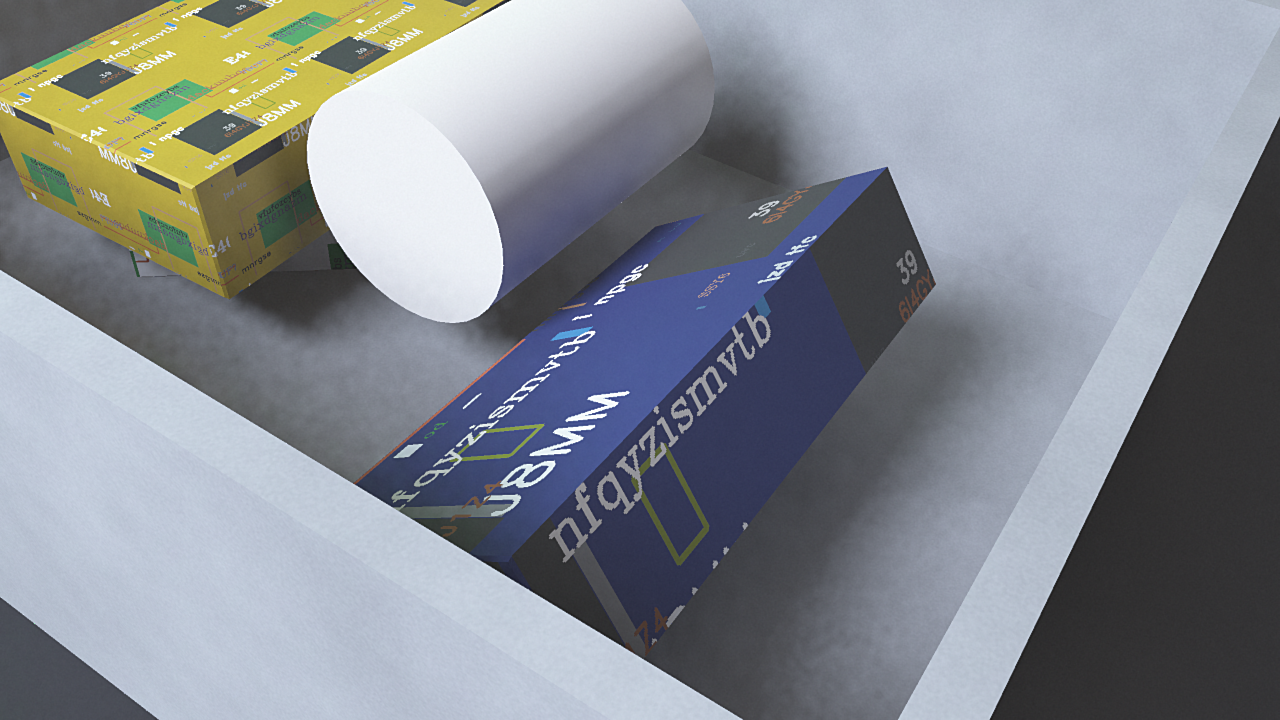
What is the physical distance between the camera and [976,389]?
37.1 cm

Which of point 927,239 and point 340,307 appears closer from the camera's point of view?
point 340,307

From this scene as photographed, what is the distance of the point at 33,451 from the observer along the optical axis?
0.707 ft

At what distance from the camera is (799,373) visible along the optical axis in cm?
27.5

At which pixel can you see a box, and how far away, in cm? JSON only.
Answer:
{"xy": [665, 402], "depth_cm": 24.1}

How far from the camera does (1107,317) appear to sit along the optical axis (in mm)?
404

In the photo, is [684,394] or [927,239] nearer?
[684,394]

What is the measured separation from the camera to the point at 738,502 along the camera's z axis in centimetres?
25.4

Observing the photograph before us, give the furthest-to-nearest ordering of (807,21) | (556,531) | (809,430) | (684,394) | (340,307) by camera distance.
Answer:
(807,21) > (340,307) > (809,430) > (684,394) > (556,531)

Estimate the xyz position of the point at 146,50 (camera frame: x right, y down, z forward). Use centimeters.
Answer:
(-15.7, -9.9, 36.7)

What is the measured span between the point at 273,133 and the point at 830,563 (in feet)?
0.653

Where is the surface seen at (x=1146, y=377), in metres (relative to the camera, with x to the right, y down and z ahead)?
(0.089, 0.003, 0.201)

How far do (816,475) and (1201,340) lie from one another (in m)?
0.163

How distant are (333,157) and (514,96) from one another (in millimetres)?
55

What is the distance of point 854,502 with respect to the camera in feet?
1.089

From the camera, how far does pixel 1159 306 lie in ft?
0.712

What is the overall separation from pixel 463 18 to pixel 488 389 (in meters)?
0.148

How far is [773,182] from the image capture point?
1.486ft
